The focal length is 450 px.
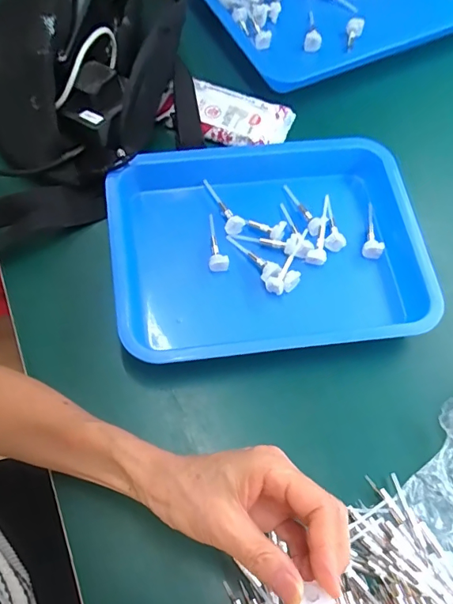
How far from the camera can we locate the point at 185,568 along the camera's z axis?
0.302 metres

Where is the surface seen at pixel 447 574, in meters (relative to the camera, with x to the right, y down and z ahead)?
(0.167, 0.206, 0.304)

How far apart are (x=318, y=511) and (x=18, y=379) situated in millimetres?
236

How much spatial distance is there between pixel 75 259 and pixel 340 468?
1.024 feet

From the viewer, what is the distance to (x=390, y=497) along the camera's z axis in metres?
0.337

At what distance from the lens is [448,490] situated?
344mm

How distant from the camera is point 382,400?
1.252ft

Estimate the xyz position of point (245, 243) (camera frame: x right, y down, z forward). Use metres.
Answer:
(0.016, -0.046, 0.465)

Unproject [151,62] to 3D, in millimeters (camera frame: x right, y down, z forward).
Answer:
(-76, -213, 500)

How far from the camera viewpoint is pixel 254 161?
50.5cm

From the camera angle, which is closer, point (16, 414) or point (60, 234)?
point (16, 414)

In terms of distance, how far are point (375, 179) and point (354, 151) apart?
3.4 cm

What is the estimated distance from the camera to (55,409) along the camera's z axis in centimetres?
30.0

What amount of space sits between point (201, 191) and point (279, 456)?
331mm

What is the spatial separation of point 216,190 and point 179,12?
16.4 cm

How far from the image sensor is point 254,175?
50.9 cm

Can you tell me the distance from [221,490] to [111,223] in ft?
0.976

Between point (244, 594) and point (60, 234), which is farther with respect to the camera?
point (60, 234)

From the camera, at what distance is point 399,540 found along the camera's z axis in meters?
0.312

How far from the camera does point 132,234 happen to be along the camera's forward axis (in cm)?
45.9
